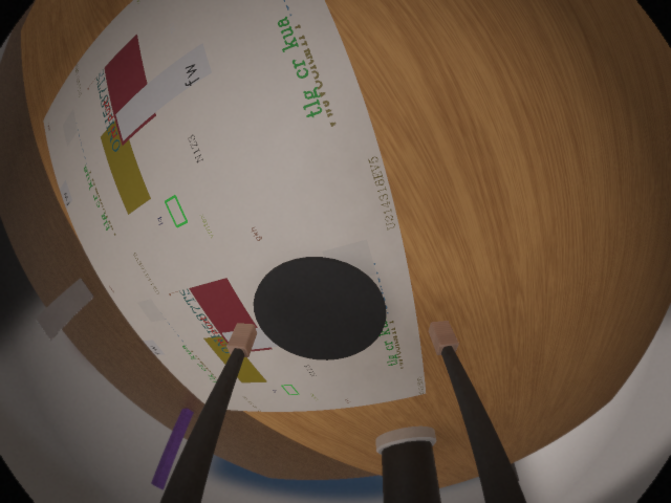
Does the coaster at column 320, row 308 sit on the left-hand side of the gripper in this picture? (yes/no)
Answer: yes
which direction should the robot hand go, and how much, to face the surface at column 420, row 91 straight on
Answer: right 4.0 centimetres and up 12.0 centimetres
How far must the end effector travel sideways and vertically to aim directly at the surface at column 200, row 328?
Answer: left 12.4 centimetres and down 5.3 centimetres
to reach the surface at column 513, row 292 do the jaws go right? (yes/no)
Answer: yes
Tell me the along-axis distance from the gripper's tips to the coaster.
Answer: 3.6 centimetres
